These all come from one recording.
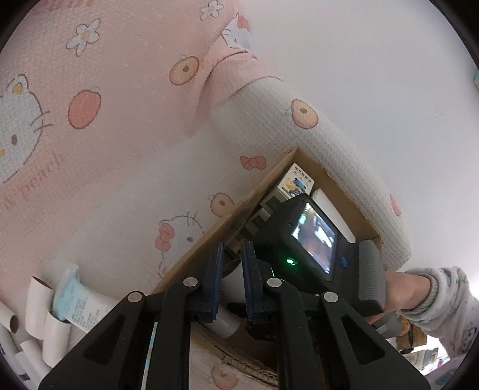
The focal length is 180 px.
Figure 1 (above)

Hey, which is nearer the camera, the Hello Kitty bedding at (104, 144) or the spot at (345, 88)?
The Hello Kitty bedding at (104, 144)
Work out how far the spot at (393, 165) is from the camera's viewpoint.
About 0.305 m
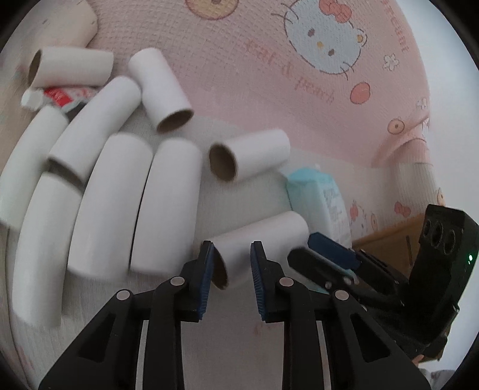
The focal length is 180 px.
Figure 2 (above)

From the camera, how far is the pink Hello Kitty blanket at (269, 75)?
About 0.239 m
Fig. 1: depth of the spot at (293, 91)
About 0.286 m
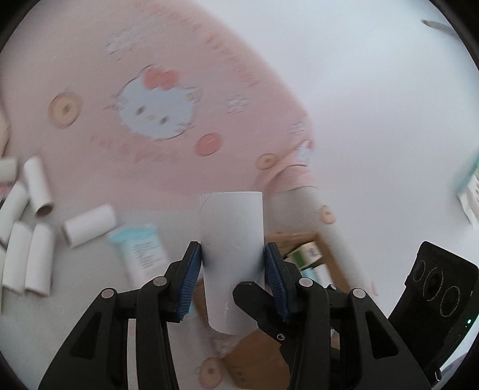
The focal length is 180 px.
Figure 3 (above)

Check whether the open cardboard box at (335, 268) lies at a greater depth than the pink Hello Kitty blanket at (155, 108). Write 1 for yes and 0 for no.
1
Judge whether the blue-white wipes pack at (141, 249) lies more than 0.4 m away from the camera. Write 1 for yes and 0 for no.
0
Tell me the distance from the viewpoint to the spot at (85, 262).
About 0.211 m
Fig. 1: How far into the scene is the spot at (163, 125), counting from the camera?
About 0.345 m
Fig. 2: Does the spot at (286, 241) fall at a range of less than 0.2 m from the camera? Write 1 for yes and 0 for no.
1
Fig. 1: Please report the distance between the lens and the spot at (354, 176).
About 0.273 m
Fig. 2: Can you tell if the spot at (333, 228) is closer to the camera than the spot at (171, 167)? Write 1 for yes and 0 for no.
0
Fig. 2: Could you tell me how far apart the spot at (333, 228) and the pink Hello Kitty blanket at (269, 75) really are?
About 0.243 m
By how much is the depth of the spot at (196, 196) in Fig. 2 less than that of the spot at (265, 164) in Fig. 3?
0.437 m
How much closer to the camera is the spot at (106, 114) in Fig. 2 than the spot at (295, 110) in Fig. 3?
0.409 m
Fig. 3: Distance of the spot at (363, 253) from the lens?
About 0.478 m
